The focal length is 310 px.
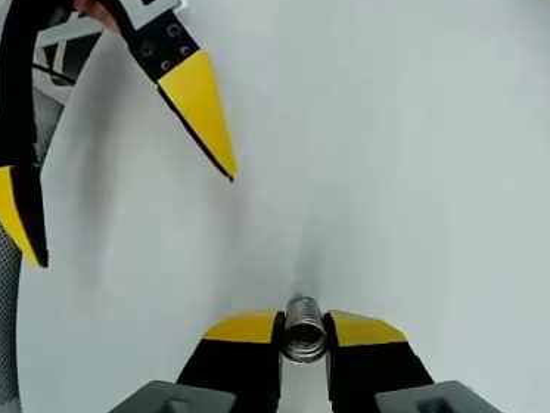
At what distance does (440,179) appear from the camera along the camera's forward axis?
0.569 feet

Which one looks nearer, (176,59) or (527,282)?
(176,59)

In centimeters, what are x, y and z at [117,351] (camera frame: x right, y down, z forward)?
(-9.3, 8.6, 15.2)

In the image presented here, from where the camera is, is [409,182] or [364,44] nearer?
[409,182]

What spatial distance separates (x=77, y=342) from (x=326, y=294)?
15.6cm

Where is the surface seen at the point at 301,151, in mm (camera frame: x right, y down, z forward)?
(15, -32, 181)

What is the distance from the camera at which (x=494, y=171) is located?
6.80 inches

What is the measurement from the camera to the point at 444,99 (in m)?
0.186

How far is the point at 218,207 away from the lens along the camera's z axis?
0.174 m

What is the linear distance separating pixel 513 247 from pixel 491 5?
24.3 cm

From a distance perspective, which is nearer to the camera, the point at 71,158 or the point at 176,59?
the point at 176,59

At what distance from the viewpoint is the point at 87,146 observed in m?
0.189

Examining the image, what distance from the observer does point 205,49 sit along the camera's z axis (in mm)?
206

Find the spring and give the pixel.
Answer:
(304, 329)

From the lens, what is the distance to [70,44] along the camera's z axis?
0.481 m

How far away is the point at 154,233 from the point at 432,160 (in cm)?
17.4

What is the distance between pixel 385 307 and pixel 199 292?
0.100m

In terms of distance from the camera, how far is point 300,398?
144mm
